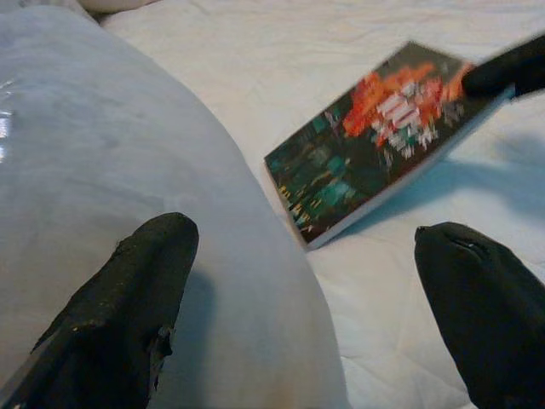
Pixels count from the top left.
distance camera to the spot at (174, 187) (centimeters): 15
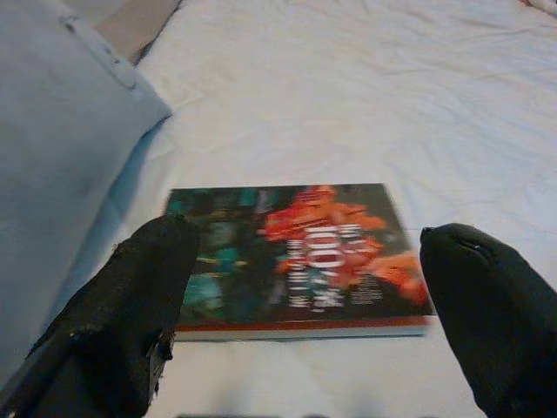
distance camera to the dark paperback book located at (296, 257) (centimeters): 29
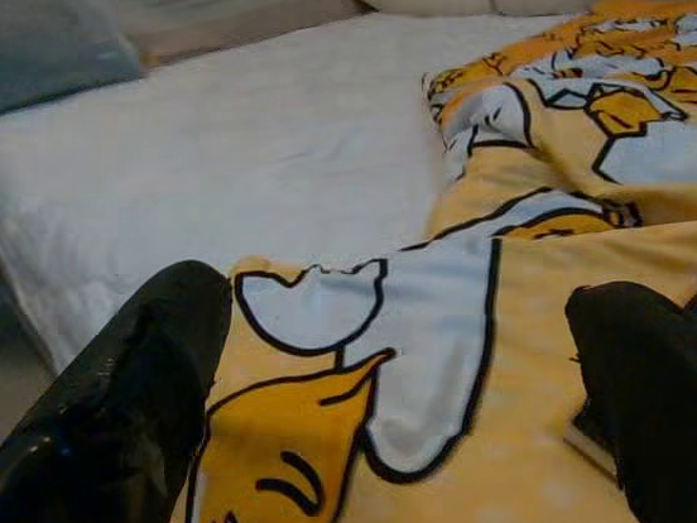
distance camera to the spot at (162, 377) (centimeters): 7
